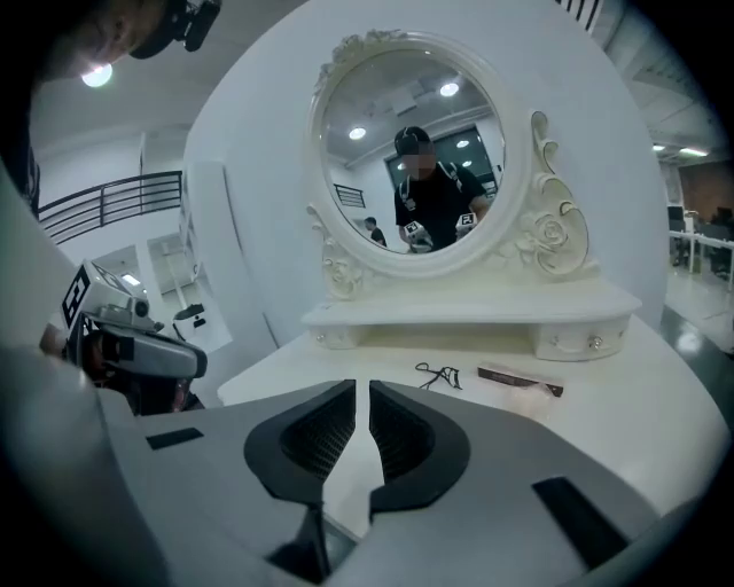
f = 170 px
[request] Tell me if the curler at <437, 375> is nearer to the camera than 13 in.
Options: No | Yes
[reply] Yes
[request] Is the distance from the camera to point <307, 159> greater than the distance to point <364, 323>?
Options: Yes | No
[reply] Yes
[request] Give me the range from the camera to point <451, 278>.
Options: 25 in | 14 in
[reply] 14 in
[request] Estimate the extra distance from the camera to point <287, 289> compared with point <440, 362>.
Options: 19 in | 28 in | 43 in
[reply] 19 in
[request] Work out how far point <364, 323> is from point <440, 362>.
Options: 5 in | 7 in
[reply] 7 in
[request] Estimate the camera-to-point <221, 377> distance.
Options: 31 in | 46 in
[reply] 31 in
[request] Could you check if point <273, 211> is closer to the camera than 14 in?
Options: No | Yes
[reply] No
